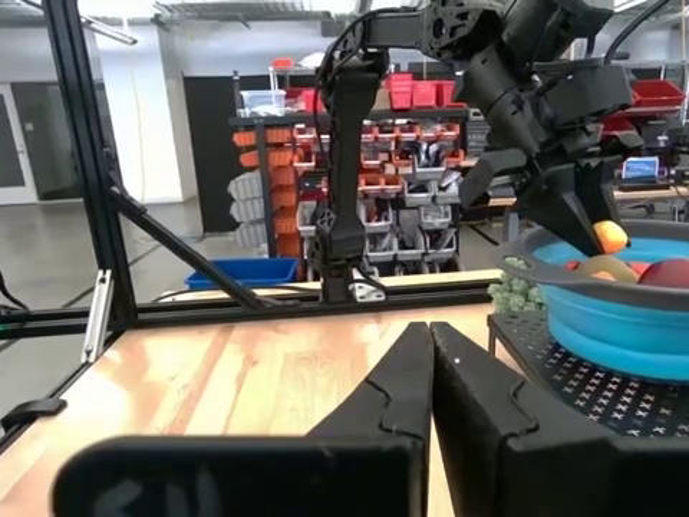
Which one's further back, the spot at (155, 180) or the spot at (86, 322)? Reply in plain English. Comparing the spot at (86, 322) and the spot at (155, 180), the more distant object is the spot at (155, 180).
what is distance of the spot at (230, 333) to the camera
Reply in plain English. The camera's distance to the spot at (230, 333) comes out to 0.77 m.
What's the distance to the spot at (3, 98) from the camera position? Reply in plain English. From the look of it, the spot at (3, 98) is 5.01 m from the camera.
